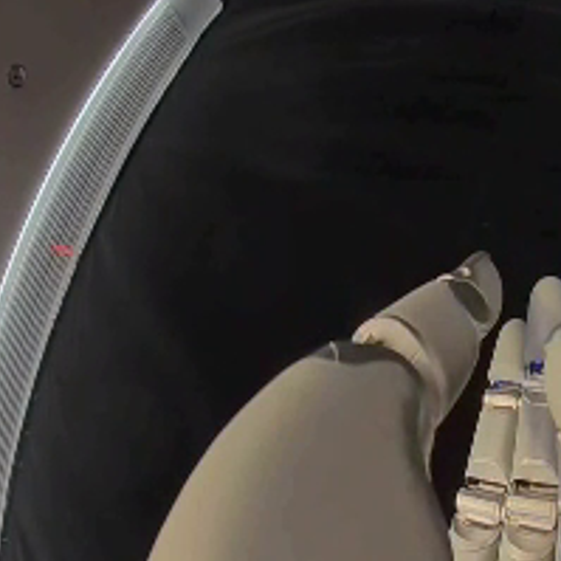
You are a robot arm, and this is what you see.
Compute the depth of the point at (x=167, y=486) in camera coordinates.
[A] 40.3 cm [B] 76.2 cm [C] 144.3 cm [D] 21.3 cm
B
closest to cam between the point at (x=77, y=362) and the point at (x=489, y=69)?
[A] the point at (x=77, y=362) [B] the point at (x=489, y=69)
B
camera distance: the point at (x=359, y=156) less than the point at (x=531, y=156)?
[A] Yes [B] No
B
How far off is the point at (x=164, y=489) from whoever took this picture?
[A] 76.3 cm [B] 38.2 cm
A
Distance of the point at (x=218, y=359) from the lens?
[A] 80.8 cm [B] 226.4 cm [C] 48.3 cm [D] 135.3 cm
A
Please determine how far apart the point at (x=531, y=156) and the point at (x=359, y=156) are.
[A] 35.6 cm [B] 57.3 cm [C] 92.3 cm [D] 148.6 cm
A
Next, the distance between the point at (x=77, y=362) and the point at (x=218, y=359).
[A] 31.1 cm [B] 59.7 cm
B
